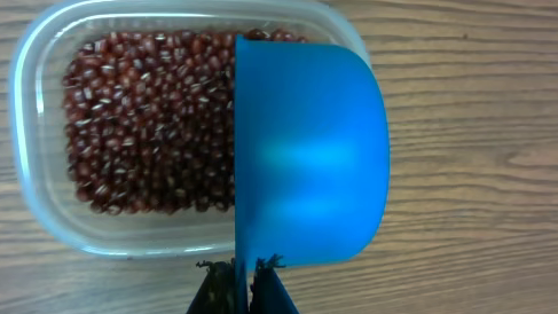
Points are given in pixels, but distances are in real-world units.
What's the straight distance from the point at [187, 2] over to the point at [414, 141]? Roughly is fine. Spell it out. nineteen centimetres
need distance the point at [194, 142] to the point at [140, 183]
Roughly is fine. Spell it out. three centimetres
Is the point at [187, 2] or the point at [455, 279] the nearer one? the point at [187, 2]
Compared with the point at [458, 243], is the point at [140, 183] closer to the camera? yes
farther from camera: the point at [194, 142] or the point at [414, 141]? the point at [414, 141]
